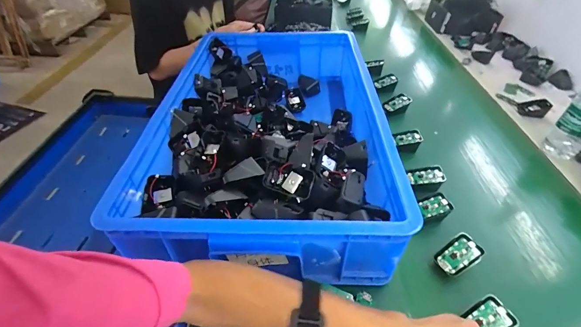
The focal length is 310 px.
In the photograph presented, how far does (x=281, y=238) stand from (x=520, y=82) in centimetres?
103.8

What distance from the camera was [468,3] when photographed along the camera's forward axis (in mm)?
1258

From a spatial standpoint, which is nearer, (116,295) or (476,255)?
(116,295)

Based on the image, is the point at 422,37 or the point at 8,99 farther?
the point at 8,99

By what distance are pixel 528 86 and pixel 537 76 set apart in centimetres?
3.6

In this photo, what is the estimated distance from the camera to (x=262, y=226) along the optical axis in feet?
1.178

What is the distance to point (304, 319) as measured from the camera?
299 millimetres

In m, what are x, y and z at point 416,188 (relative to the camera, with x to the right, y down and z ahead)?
(0.239, 0.047, 0.588)

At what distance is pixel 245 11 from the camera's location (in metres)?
1.680

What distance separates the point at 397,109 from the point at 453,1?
0.832 meters

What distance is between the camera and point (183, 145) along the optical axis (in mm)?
544

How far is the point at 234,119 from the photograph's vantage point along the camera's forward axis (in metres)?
0.593

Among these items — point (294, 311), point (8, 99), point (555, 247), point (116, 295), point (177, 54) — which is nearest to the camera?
point (116, 295)

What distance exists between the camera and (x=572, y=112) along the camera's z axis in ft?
2.166

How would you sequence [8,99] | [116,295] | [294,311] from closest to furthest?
[116,295] < [294,311] < [8,99]

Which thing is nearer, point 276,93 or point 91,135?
point 276,93

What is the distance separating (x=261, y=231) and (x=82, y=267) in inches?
6.92

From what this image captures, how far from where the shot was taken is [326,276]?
449 mm

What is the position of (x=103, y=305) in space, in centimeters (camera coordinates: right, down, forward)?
(-14.4, 11.0, 23.4)

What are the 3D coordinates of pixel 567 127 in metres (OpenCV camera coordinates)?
(0.589, -0.077, 0.664)

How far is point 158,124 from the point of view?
536mm

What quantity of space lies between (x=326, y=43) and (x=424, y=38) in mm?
907

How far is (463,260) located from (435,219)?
87 millimetres
